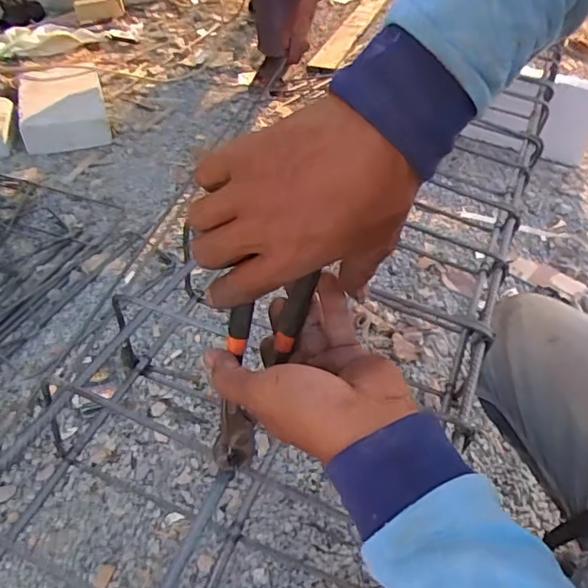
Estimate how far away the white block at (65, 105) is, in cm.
136.0
